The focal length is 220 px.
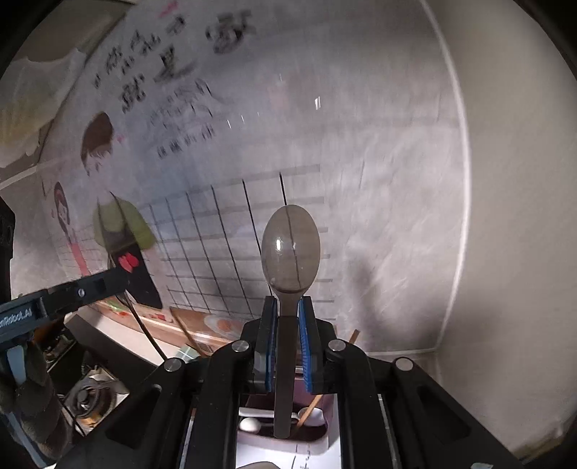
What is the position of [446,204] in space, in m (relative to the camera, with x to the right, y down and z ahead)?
(0.152, -0.039, 0.171)

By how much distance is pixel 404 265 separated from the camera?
21.2cm

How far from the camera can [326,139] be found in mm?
181

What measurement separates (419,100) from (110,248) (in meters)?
0.57

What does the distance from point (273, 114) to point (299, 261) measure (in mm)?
149

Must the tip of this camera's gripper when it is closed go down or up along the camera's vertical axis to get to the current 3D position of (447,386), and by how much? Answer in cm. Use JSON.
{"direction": "down", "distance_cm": 13.4}

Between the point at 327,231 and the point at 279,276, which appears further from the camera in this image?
the point at 327,231

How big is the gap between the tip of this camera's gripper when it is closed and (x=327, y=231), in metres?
0.11

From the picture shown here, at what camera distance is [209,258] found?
28.4cm

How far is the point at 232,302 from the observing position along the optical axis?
30.9 centimetres

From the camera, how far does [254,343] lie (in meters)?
0.08

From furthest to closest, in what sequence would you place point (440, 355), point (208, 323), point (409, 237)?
point (208, 323) > point (440, 355) > point (409, 237)

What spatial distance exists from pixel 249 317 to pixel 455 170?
0.32 m

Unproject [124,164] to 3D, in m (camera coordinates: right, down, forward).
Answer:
(-0.253, -0.124, 0.259)

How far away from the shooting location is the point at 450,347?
0.20 meters

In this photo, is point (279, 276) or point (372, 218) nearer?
point (279, 276)

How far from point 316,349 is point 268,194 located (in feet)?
0.57

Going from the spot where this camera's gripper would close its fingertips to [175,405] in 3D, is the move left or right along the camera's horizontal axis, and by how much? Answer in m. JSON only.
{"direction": "left", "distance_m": 0.034}

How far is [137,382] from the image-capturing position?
0.32 metres

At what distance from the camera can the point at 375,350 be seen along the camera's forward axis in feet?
0.91

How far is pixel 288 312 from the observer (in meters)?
0.12

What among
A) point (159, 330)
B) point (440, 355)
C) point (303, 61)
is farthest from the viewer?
point (159, 330)

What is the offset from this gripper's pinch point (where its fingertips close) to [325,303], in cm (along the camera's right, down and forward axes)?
(4.5, 3.6, 13.3)

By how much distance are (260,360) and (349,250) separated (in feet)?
0.57

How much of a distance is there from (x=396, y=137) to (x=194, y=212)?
0.782 ft

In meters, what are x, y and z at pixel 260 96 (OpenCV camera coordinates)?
(-0.027, -0.142, 0.177)

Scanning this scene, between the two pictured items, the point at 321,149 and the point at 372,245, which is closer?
the point at 321,149
